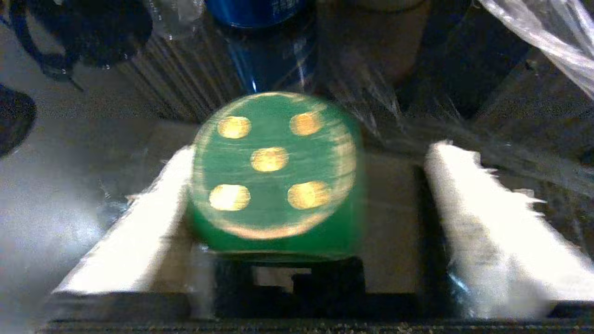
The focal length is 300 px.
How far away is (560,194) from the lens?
0.12m

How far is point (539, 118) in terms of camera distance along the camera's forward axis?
0.444ft

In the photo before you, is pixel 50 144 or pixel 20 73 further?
pixel 20 73

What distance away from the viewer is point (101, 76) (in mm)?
166

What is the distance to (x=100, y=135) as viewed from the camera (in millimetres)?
149

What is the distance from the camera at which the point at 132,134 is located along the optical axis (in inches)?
5.80

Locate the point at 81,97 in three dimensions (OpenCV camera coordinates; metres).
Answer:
(-0.118, -0.039, 0.162)

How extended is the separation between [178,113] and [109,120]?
3.7cm

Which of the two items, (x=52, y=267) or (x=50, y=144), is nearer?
(x=52, y=267)

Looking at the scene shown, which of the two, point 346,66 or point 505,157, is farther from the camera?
point 346,66

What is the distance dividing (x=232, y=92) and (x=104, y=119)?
6.8cm

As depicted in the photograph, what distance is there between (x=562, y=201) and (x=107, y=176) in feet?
0.64

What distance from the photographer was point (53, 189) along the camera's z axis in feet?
0.46

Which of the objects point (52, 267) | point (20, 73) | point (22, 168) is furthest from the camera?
point (20, 73)

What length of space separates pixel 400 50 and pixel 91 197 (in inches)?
6.60

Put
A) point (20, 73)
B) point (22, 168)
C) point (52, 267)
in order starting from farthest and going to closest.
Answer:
point (20, 73) > point (22, 168) > point (52, 267)

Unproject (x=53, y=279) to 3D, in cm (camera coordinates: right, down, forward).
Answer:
(-10.0, 4.5, 12.1)

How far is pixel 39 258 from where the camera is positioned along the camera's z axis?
4.97 inches

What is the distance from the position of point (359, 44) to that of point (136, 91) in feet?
0.40

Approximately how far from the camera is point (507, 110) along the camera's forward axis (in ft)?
0.45

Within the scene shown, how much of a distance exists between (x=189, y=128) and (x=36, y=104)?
3.66 inches

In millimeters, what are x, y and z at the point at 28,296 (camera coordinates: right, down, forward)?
(-108, 52, 119)

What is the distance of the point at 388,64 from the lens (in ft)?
0.51
